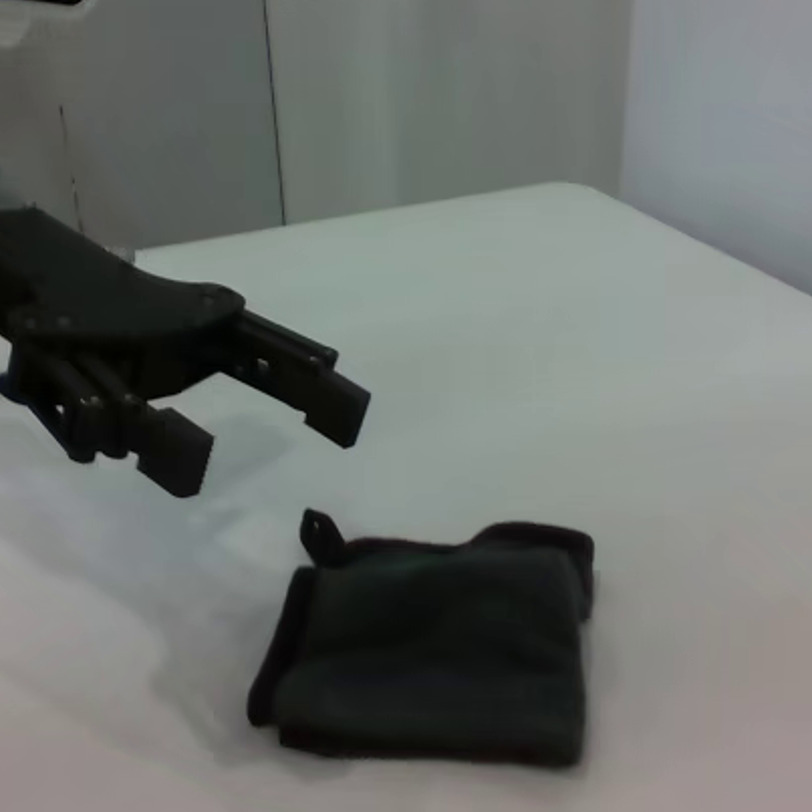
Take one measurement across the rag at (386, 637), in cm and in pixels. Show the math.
Actual size ≈ 10.1 cm
Edges: (274, 631), (580, 648)
Apparent size = √((580 - 274)² + (648 - 631)²) = 306 px
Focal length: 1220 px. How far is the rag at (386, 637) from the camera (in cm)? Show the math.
Depth = focal length × actual size / apparent size = 1220 × 10.1 / 306 = 40.3 cm
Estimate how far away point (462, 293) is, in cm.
71.0
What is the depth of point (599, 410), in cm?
57.9
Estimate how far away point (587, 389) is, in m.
0.599
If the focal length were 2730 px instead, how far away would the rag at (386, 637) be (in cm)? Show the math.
Depth = focal length × actual size / apparent size = 2730 × 10.1 / 306 = 90.1 cm
